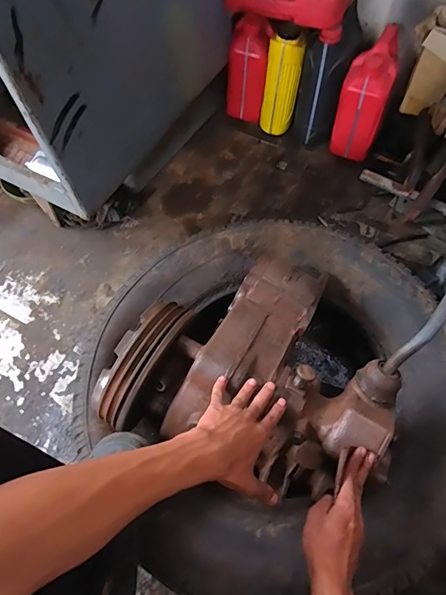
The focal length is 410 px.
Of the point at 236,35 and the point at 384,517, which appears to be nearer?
the point at 384,517

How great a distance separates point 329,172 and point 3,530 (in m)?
1.103

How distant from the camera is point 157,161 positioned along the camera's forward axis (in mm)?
1123

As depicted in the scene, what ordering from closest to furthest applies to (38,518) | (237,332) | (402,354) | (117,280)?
(38,518) < (402,354) < (237,332) < (117,280)

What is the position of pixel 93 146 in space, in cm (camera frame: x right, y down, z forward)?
(-25.8, -30.1, 82.3)

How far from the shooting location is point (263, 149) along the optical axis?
1195 millimetres

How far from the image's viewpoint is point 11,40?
585mm

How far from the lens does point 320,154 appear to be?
1.181 m

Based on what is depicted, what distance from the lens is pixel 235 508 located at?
63.6 centimetres

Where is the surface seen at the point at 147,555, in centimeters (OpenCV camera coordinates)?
(-11.2, 37.9, 60.9)

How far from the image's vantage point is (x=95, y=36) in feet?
2.302

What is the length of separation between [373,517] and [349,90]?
91.9 centimetres

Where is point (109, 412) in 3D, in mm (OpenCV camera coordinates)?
(-165, 168, 604)

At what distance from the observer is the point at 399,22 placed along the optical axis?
99.0cm

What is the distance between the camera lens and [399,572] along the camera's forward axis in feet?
1.897

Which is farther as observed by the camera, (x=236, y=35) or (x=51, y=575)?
(x=236, y=35)

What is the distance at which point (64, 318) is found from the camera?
3.240 ft

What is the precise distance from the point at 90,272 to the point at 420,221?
84.7 cm

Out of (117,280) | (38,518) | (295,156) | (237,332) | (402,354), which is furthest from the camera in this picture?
(295,156)

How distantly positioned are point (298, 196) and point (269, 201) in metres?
0.078

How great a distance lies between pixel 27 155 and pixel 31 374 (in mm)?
516

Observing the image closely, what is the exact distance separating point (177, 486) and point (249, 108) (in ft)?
3.617

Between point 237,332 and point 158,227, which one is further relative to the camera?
point 158,227
